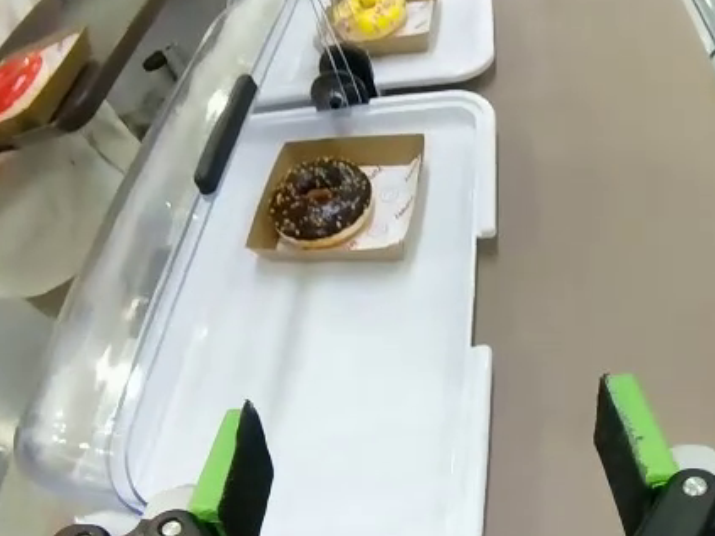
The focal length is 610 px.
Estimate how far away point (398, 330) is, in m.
0.460
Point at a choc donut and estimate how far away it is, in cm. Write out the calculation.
Location: (320, 198)
Opposite edges: (269, 199), (371, 199)
Size in the image = 371 − 269 = 102 px
Real size ≈ 9.1 cm
Depth = focal length × real size ÷ size in the image = 610 × 9.1 ÷ 102 = 54.4 cm
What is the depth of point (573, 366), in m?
0.413
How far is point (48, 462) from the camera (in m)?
0.269
